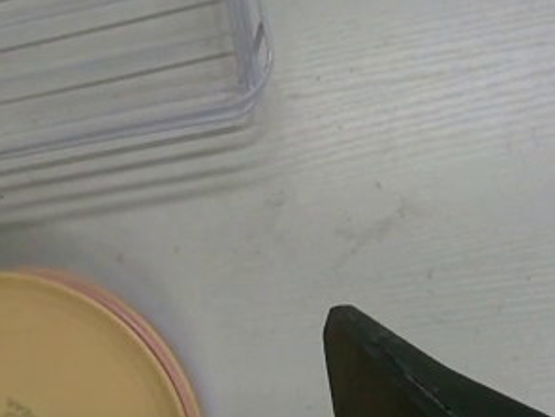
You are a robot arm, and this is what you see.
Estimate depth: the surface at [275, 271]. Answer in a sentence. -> That's 15.7 inches.
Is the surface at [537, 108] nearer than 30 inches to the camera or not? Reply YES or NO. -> YES
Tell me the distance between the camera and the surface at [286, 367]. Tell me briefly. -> Roughly 15.5 inches from the viewpoint.
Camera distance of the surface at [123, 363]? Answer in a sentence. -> That's 14.5 inches.
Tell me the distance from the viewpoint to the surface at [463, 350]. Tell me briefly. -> Approximately 15.3 inches.
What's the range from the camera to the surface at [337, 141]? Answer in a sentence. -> It's 15.7 inches away.
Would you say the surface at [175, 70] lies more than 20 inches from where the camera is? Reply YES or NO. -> NO
